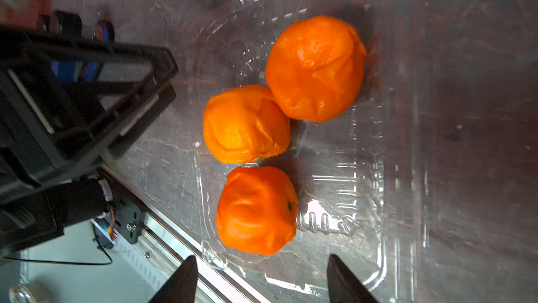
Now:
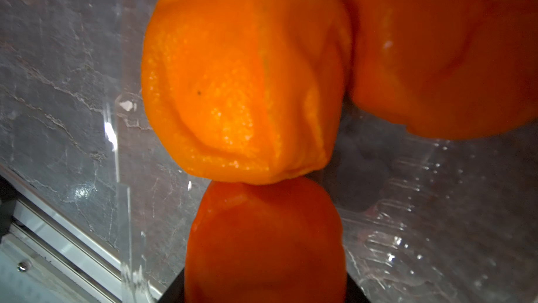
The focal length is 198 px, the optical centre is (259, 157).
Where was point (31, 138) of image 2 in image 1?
[154, 174]
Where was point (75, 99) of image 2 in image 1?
[174, 147]
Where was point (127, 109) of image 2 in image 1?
[197, 146]
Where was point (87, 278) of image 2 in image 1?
[180, 258]
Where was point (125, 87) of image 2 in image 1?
[196, 135]
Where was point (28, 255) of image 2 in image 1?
[150, 248]
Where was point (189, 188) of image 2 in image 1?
hidden
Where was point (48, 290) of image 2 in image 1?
[159, 272]
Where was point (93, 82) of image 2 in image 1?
[182, 137]
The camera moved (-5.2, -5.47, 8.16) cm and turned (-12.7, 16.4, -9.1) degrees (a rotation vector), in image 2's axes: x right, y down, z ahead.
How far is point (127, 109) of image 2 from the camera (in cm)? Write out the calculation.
Same point in image 1: (197, 146)
Lens distortion: small
Corrected for the turn = (197, 146) rotated by (12.7, -16.4, 9.1) degrees = (129, 78)
Disparity in y = 78 − 109 = -31 px
Pixels from centre = 78 − 157 = -79 px
Depth = (focal length × move down − pixels from centre × move ahead) / disparity = (198 × (-5.47) − (-79) × 8.16) / (-31) = (-1083.06 − (-644.64)) / (-31) = -438.42 / (-31) = 14.1 cm
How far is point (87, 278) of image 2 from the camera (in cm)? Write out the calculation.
Same point in image 1: (180, 258)
Lens distortion: small, but non-square pixels can throw off triangulation
Depth ≈ 18.3 cm
